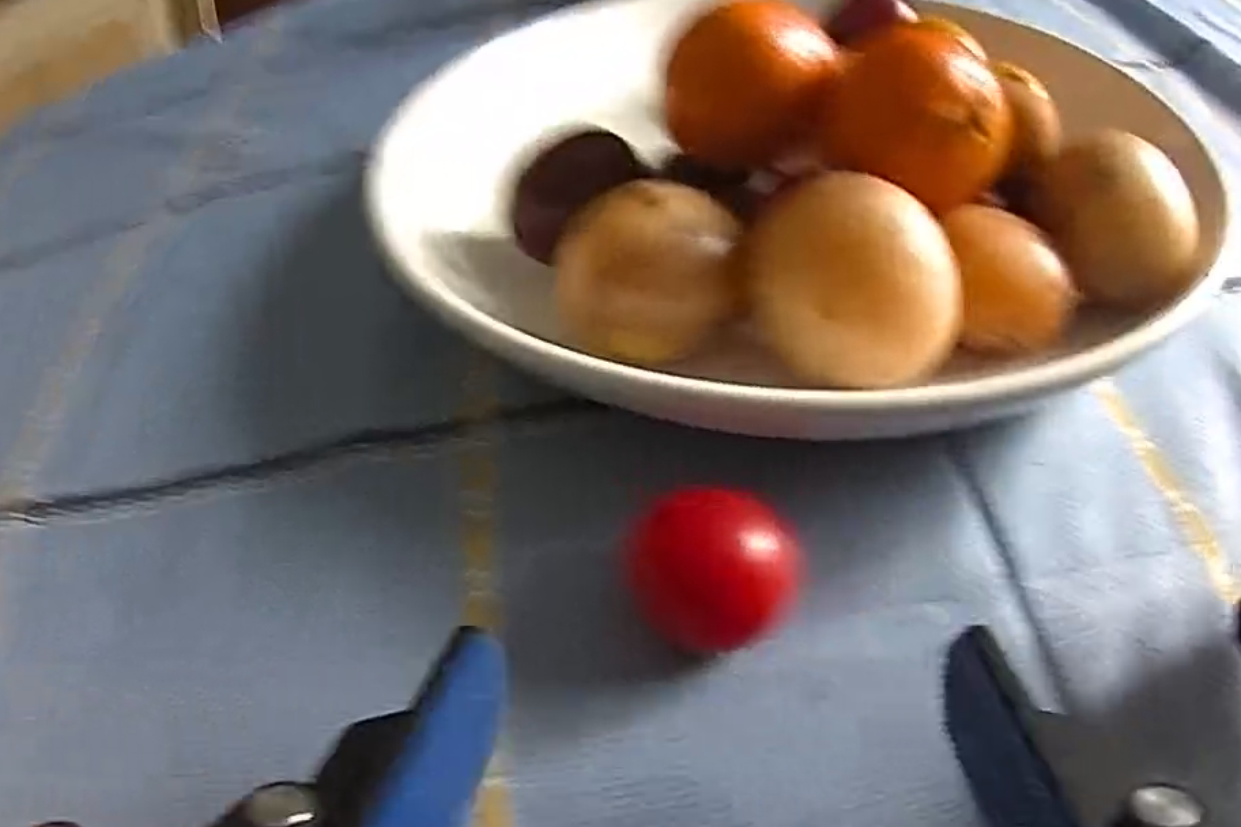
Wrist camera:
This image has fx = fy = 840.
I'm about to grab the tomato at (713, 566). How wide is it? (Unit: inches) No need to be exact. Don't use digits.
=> One inch
